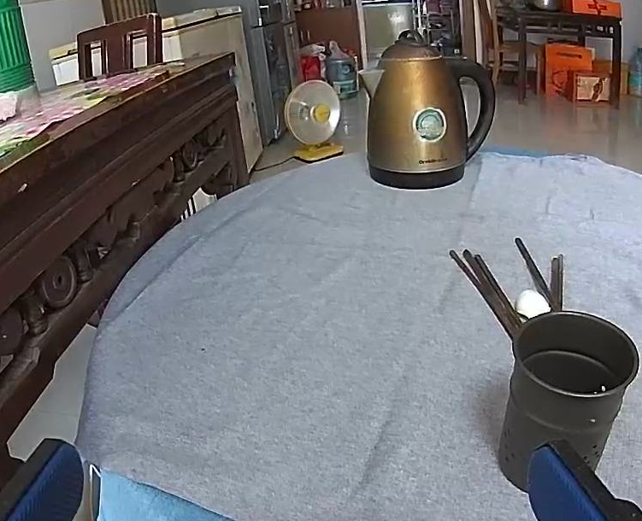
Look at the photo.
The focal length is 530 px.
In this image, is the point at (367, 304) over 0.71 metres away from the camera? Nope.
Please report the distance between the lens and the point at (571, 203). 0.681 metres.
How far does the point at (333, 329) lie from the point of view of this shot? 0.481 metres.
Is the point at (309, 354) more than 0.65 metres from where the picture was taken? Nope.
